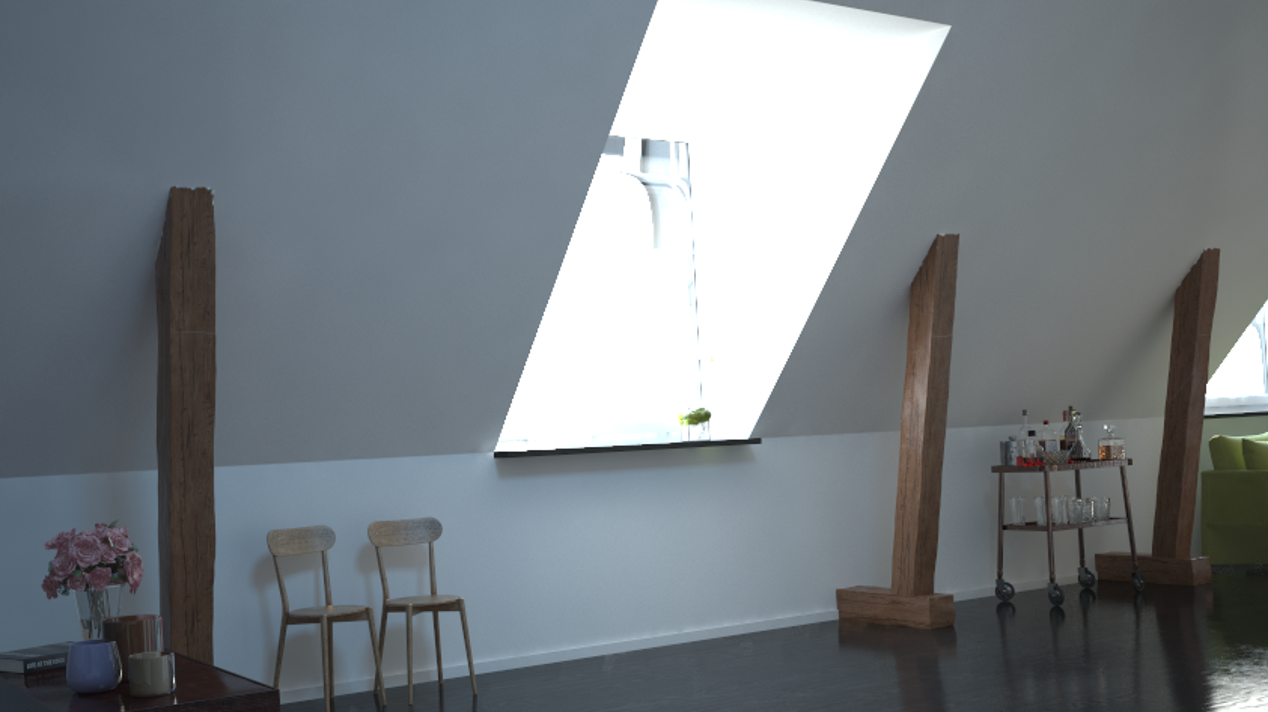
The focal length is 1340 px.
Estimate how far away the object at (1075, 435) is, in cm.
729.8
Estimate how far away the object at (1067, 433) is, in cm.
738.5
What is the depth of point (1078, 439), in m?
7.12
